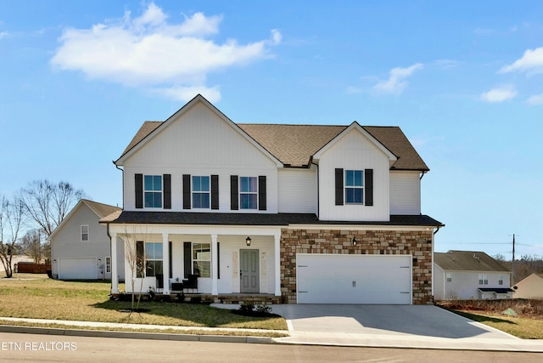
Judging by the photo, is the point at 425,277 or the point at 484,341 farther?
the point at 425,277

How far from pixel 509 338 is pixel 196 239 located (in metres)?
13.1

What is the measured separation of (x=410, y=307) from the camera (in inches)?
857

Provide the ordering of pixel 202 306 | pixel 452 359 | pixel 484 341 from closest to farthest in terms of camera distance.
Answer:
pixel 452 359
pixel 484 341
pixel 202 306

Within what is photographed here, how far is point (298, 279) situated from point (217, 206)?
189 inches

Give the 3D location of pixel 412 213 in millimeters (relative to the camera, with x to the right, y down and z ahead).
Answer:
(6574, 1500, 24172)

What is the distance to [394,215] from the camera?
23.9m

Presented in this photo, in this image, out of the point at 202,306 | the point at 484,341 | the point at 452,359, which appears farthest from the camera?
the point at 202,306

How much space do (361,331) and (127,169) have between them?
1263cm

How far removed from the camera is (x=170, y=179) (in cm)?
2314

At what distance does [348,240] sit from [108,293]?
11.3m

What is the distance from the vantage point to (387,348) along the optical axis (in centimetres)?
1398

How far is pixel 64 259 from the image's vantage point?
4103cm

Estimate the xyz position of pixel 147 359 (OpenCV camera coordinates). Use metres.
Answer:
(-2.74, 3.90, 11.44)

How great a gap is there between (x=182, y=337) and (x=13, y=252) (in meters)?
46.8

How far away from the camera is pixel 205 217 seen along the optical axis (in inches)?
886

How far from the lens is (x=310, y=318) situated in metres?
18.4

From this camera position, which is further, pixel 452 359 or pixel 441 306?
pixel 441 306

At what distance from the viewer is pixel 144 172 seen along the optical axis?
75.8ft

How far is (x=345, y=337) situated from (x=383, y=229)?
8413mm

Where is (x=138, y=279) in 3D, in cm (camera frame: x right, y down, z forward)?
(-587, 431, 2295)

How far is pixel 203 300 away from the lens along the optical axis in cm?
2166

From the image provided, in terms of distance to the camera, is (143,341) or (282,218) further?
(282,218)
